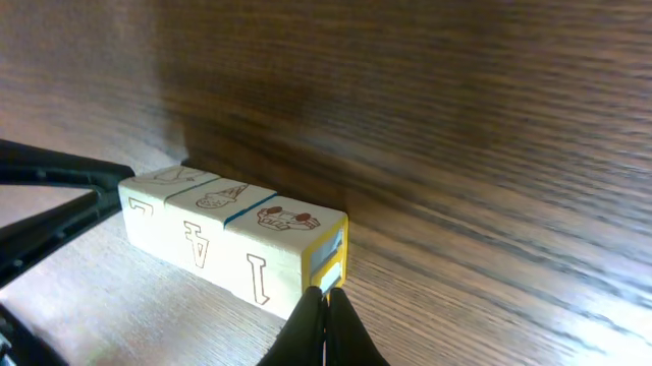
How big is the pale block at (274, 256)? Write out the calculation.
Actual size ≈ 4.3 cm
Edges: (225, 250), (346, 265)
Apparent size = √((346 − 225)² + (265 − 250)²) = 122 px
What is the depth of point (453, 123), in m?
0.09
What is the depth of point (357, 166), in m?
0.11
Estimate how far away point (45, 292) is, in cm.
33.4
